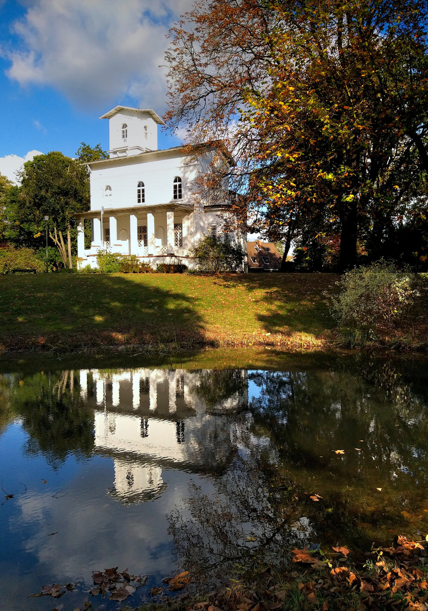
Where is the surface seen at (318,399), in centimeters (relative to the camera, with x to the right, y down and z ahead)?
(190, 171, 733)

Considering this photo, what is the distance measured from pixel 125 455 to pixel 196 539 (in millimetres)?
1960

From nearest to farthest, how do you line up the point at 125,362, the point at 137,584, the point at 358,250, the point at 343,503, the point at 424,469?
the point at 137,584, the point at 343,503, the point at 424,469, the point at 125,362, the point at 358,250

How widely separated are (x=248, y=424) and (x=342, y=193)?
11.1 meters

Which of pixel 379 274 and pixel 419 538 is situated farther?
pixel 379 274

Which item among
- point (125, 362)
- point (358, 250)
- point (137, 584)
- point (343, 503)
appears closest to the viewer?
point (137, 584)

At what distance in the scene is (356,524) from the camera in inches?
138

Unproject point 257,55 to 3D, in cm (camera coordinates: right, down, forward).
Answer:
(190, -1086, 1748)

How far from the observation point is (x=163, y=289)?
65.8 feet

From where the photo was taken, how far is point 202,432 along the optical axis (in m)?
5.76

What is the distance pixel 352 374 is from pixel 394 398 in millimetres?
2009

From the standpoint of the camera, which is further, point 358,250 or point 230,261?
point 358,250

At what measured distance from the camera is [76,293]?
18609 millimetres

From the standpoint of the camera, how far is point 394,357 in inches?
458

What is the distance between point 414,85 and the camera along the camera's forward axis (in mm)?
11867

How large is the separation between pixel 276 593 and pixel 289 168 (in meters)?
14.2

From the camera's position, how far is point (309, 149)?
552 inches

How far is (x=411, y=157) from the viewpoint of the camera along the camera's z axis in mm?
17938

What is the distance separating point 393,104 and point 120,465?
42.4 feet

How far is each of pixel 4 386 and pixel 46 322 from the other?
266 inches

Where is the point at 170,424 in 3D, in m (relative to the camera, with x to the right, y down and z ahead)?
(-0.67, 1.82, 6.20)

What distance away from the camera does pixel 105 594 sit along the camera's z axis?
272 cm

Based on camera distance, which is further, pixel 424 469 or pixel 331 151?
pixel 331 151
